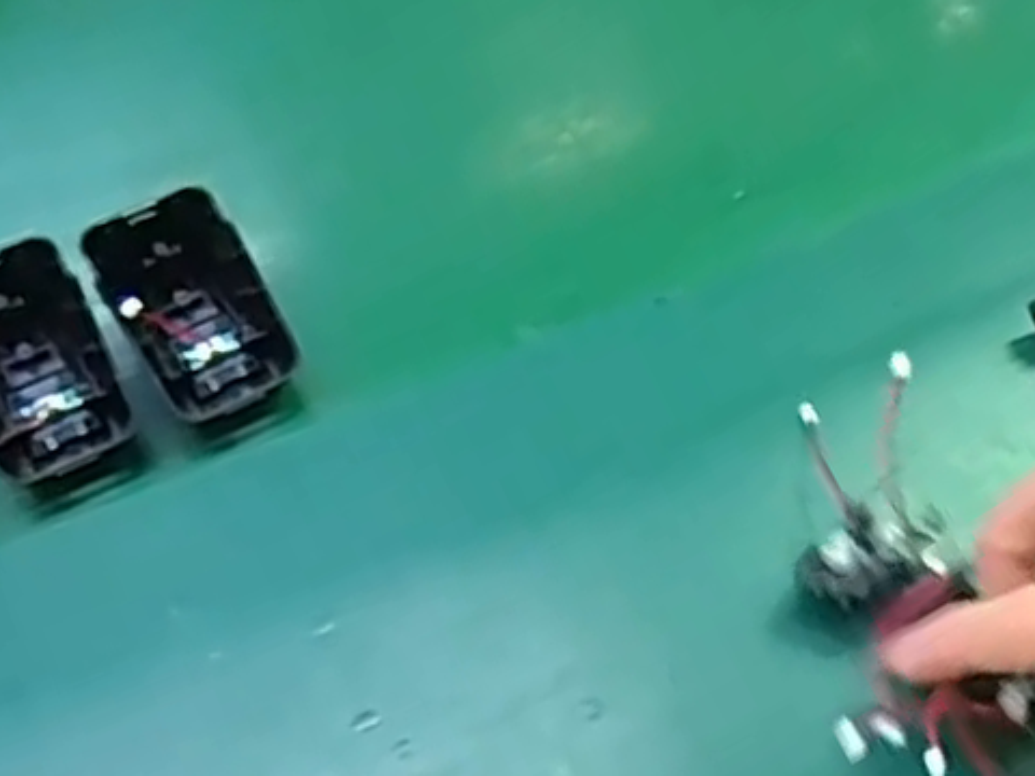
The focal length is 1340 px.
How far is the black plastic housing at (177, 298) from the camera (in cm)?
41.0
